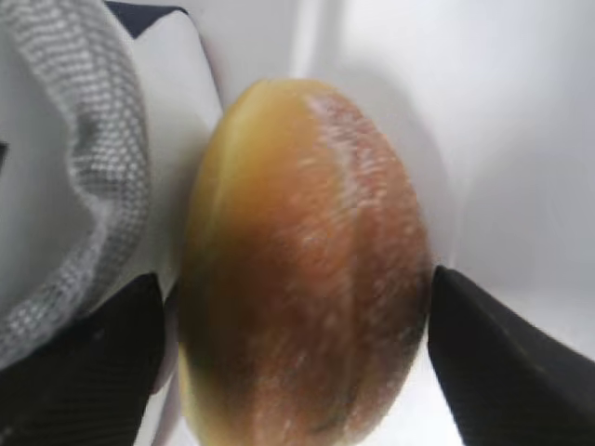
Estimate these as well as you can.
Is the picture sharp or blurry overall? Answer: Fairly soft and blurry
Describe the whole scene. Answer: A rounded, golden-brown object that looks like a bread roll fills the middle of the view, with dark gripper fingers on either side of it. A pale grey item with a textured, fabric-like edge is on the left. The background on the right is plain and whitish.
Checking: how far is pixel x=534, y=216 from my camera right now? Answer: around 0.131m
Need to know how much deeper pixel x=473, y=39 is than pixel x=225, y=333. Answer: around 0.038m
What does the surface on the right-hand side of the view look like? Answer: It is a plain, pale whitish surface with soft shadows on it.
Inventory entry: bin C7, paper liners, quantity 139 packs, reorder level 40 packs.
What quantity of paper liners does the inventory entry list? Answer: The entry lists 139 packs of paper liners.
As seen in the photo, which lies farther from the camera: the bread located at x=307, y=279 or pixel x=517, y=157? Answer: pixel x=517, y=157
